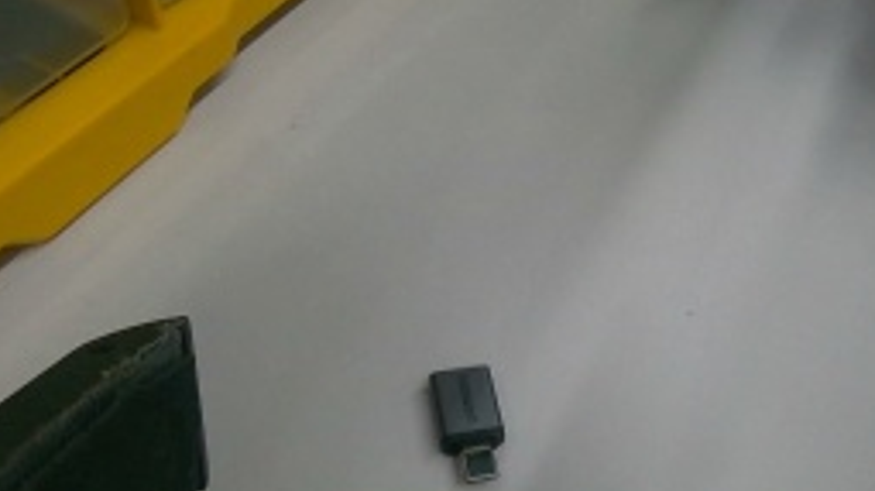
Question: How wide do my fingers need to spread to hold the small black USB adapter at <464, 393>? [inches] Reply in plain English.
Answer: Edge to edge, the small black USB adapter at <464, 393> spans 0.5 in.

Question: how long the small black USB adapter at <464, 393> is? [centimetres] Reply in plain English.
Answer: In the real world, the longest dimension of the small black USB adapter at <464, 393> is about 2.7 cm.

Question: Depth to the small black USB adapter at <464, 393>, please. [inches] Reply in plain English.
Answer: Measured from the camera, the small black USB adapter at <464, 393> is 6.9 in away.

